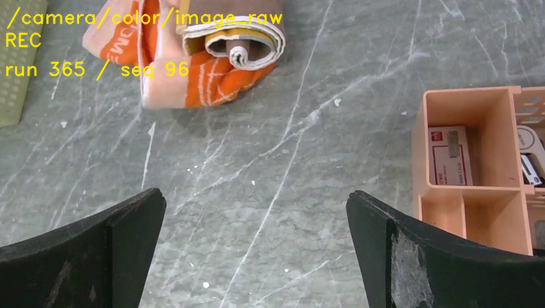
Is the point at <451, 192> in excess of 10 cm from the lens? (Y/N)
Y
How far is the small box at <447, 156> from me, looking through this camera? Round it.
32 cm
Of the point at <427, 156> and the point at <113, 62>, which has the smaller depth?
the point at <427, 156>
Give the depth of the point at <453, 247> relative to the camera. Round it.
8 cm
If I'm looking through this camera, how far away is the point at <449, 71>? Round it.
36 cm
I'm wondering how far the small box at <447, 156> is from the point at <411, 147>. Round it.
4 cm
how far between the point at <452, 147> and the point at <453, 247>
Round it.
28 cm
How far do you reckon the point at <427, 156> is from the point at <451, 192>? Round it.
3 cm
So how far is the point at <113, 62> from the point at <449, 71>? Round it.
48 cm
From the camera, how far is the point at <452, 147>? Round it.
32 cm
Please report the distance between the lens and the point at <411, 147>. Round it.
34 cm
